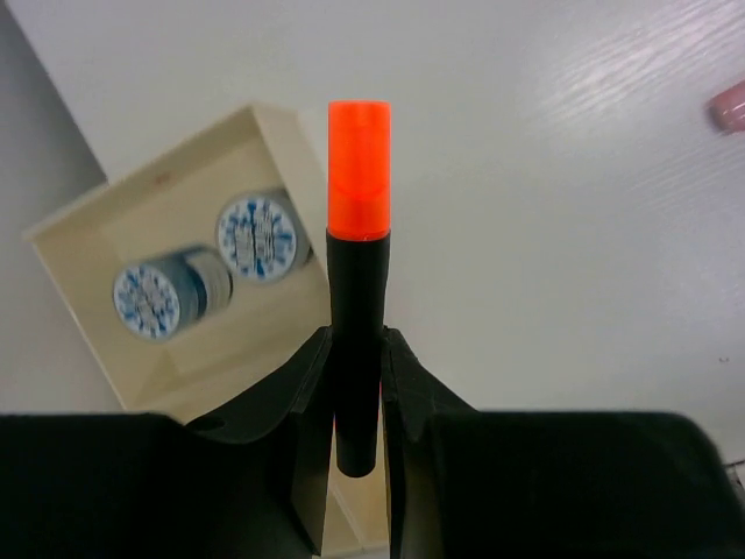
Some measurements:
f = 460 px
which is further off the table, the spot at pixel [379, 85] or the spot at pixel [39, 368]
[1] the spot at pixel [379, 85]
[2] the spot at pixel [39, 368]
2
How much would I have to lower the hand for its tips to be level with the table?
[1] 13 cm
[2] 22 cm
2
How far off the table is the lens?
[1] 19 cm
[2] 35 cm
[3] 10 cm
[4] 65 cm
2
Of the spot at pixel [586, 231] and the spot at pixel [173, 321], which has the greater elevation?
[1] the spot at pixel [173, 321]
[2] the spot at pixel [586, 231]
1
